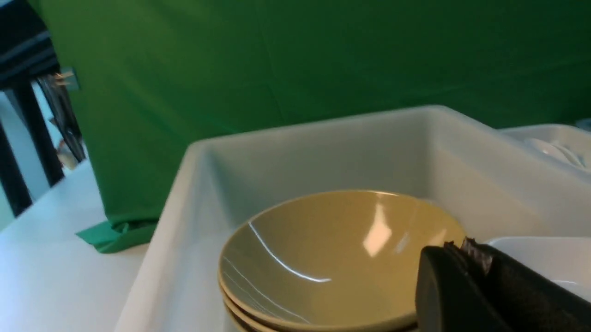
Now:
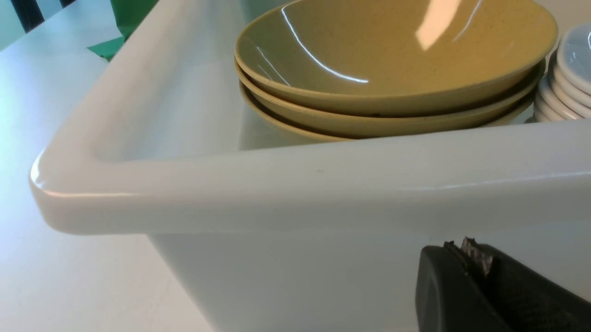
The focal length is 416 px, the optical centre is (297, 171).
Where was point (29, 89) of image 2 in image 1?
[17, 283]
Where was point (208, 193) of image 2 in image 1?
out of view
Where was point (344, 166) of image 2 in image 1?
out of view
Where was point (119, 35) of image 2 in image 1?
[105, 219]
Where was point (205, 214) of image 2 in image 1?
out of view
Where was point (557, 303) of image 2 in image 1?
on the gripper
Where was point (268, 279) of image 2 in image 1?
out of view
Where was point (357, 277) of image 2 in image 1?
out of view
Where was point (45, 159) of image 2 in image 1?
out of view
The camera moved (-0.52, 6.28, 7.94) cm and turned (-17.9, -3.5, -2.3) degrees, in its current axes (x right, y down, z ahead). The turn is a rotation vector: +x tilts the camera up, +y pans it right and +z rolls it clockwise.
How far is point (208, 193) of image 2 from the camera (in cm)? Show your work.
Match in image 1: out of view, so can't triangulate
Estimated depth ≈ 13.0 cm
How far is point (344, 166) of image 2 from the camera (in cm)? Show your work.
Match in image 1: out of view, so can't triangulate
Estimated depth ≈ 13.1 cm
